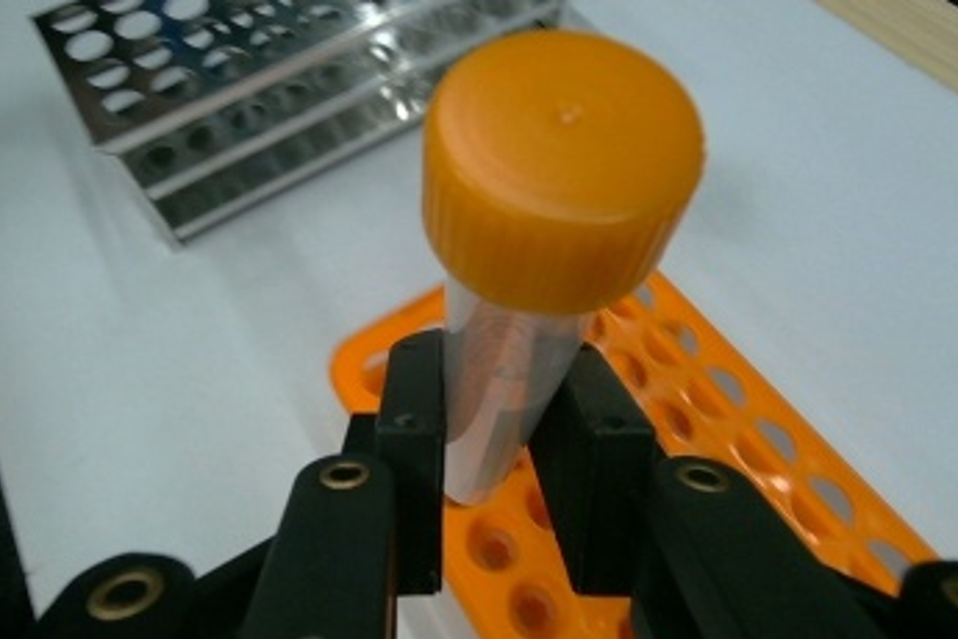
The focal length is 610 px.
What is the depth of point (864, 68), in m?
0.335
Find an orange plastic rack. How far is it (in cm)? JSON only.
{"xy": [723, 418], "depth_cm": 19.7}
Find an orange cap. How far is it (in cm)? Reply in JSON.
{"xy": [565, 143], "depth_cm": 4.7}
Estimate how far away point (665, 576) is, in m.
0.068
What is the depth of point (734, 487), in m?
0.067
